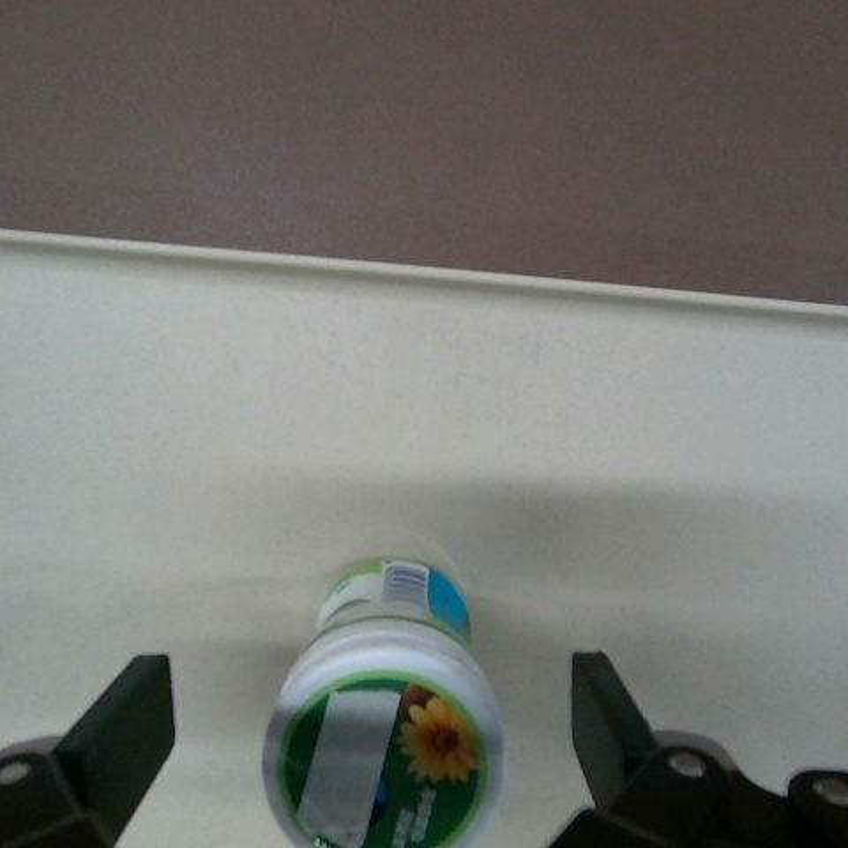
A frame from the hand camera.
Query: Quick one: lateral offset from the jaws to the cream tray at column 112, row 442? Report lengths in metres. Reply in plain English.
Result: Centering the tool tip on the cream tray at column 112, row 442 calls for a sideways translation of 0.09 m to the left.
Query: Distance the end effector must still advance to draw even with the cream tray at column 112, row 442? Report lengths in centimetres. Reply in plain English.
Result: The fingertips would draw even with the cream tray at column 112, row 442 after a forward move of 8 cm.
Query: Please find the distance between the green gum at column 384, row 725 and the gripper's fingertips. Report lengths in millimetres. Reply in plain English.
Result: The green gum at column 384, row 725 sits 14 mm from the gripper's fingertips.
